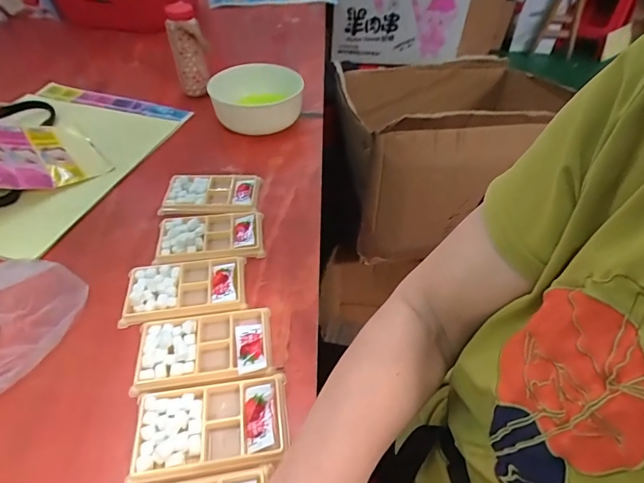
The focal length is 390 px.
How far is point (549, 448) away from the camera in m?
0.217

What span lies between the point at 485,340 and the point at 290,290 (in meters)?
0.240

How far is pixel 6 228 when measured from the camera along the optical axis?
56.1cm

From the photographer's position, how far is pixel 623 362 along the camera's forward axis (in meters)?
0.184

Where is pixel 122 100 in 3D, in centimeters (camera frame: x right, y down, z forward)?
(-38.8, -27.4, 75.6)

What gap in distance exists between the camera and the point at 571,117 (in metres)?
0.231

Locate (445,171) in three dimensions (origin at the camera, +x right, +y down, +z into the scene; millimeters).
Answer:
(254, -143, 796)

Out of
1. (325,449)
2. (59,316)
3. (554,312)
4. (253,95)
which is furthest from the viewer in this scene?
(253,95)

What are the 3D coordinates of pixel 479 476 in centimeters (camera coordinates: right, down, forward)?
(11.5, 17.1, 28.3)

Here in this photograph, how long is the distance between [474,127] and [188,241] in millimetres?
572

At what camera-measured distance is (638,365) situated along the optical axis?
0.584ft

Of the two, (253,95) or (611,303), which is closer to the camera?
(611,303)

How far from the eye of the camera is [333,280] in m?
1.200

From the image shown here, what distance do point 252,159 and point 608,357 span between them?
60.7 centimetres

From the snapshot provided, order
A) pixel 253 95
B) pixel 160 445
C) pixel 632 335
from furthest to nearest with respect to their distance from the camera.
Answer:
pixel 253 95, pixel 160 445, pixel 632 335

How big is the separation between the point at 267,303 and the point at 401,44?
1567 mm

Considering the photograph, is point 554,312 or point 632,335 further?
point 554,312

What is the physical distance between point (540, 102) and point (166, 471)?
3.728 ft

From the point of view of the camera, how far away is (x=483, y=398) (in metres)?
0.275

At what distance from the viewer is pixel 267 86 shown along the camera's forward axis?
2.543 feet

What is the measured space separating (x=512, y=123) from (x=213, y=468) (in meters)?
0.753

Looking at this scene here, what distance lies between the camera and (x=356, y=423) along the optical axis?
27.0cm

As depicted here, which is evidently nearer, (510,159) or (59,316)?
(59,316)
